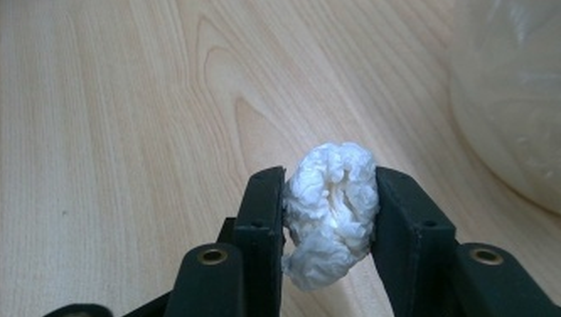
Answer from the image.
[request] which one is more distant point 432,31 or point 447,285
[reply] Point 432,31
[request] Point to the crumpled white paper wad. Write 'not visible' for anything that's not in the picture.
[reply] 329,213
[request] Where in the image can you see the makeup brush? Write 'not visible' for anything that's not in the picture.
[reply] not visible
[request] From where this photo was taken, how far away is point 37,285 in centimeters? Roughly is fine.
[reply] Approx. 15 cm
